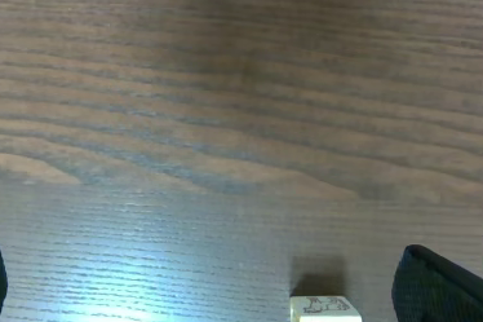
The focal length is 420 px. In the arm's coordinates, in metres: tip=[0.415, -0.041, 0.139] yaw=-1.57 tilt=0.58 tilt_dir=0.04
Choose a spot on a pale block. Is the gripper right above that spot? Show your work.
Pale block: pixel (326, 318)
Where the gripper would land: (200, 206)
Error right in the image ≈ 0.063 m
Error up in the image ≈ -0.051 m
Image right, in the arm's axes = (cos(yaw), sin(yaw)) = (cos(-1.57), sin(-1.57)) = (0.001, -1.000)
Image up, in the arm's axes = (-sin(yaw), cos(yaw)) = (1.000, 0.001)
Move = error right × image right + error up × image up = 0.063 × (0.001, -1.000) + (-0.051) × (1.000, 0.001) = (-0.051, -0.063) m
New position = tip + move = (0.415, -0.041) + (-0.051, -0.063) = (0.364, -0.104) m
Distance to move = √((-0.051)² + (-0.063)²) = 0.081 m
Lined up (within 0.02 m)? 0.081 ≥ 0.02, so no
